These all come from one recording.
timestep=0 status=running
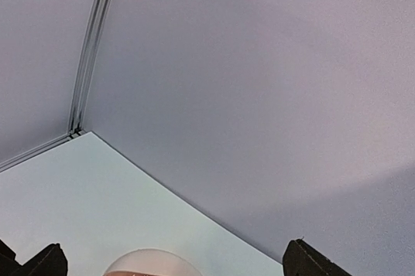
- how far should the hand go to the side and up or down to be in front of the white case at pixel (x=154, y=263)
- 8mm left and 0mm down
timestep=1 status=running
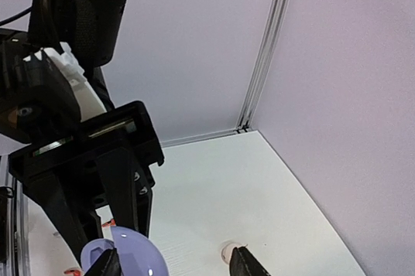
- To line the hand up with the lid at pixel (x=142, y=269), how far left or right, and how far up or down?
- 15mm left and 20mm down
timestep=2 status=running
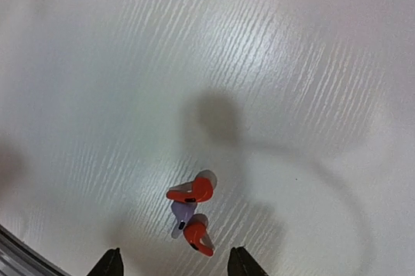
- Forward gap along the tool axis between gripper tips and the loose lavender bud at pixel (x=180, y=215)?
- about 67mm
